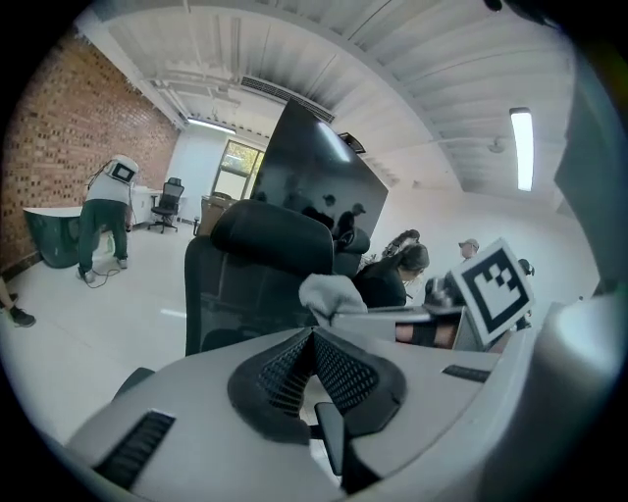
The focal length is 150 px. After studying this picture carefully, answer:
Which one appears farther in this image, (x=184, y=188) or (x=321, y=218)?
(x=184, y=188)

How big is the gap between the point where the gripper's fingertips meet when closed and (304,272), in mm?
330

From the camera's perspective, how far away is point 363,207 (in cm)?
106.5

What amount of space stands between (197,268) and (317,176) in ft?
2.178

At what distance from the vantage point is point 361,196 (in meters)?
1.007

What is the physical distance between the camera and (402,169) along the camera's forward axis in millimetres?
2393

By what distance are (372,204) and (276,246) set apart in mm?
1012

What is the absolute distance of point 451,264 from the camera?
7.098 ft

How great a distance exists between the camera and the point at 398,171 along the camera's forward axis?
2517mm

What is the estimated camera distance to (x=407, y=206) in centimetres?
287.8

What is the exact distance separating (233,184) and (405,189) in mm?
4128

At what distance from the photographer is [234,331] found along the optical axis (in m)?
0.374

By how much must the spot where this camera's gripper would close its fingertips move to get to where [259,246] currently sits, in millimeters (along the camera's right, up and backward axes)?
(-148, 61, -254)

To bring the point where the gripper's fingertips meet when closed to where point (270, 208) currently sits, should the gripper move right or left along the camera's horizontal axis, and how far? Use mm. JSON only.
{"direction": "left", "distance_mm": 123}

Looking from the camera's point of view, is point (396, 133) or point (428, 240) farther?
point (428, 240)

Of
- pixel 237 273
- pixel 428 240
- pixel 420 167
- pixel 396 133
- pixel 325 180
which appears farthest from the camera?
pixel 428 240

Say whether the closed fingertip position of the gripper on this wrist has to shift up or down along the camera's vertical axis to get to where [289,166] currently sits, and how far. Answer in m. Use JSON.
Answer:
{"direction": "up", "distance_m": 0.429}

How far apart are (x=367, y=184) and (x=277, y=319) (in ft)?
3.414

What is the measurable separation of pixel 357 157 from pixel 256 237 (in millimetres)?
878

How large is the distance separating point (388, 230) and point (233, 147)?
429.7 centimetres

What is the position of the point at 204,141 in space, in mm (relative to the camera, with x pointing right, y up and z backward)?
(-2636, 2594, -2591)

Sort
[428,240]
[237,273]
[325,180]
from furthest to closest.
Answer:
[428,240] > [325,180] > [237,273]

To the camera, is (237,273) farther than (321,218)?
No

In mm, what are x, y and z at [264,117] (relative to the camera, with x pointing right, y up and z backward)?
(-936, 2481, -2142)

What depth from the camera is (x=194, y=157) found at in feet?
8.533

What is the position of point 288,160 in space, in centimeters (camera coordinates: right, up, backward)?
(-11.4, 39.9, -59.7)

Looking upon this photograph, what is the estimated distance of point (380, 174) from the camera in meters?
2.977
